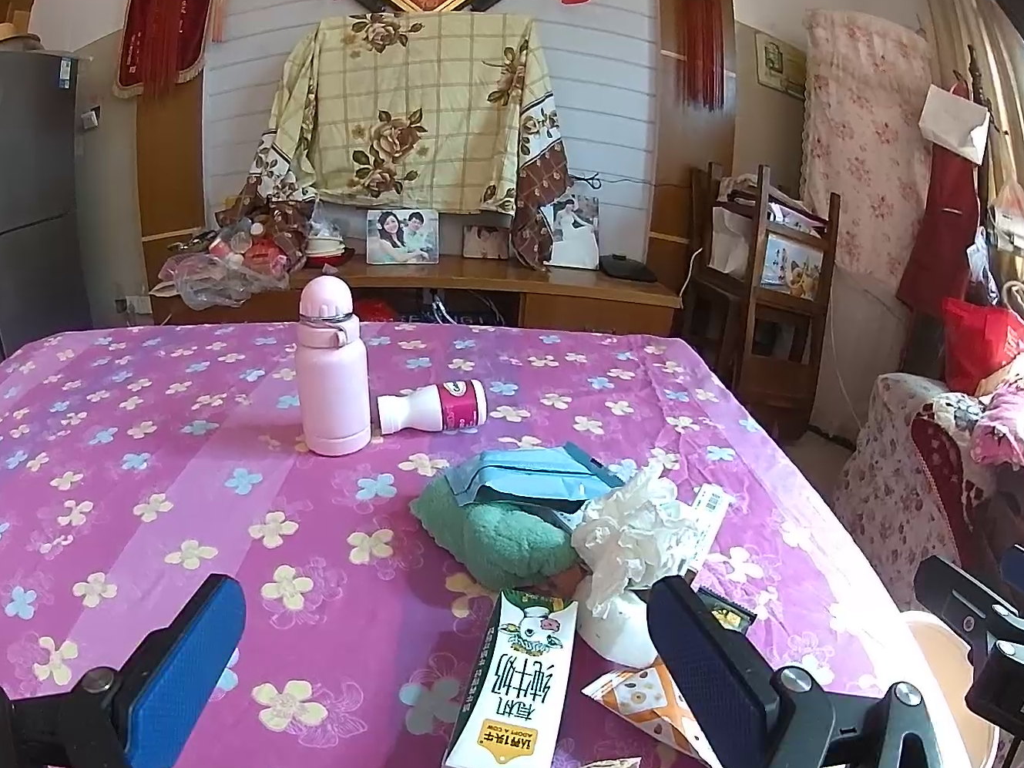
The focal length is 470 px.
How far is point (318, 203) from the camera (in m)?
1.474
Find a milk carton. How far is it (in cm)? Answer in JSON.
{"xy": [501, 747], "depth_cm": 18.1}
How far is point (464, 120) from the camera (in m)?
1.303
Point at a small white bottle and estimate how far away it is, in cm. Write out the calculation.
Position in the image: (454, 403)
Edge pixels: (378, 413), (486, 401)
Size in the image = √((486 − 378)² + (413 − 401)²) = 109 px
True size ≈ 10.9 cm
Distance from the camera = focal length × true size ÷ size in the image = 470 × 10.9 ÷ 109 = 47.0 cm
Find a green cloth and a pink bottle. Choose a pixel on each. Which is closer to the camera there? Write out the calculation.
Green cloth: at (510, 548), depth ≈ 28.8 cm
Pink bottle: at (330, 361), depth ≈ 40.4 cm
Compare the depths: 28.8 < 40.4
Answer: green cloth
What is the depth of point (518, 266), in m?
1.582
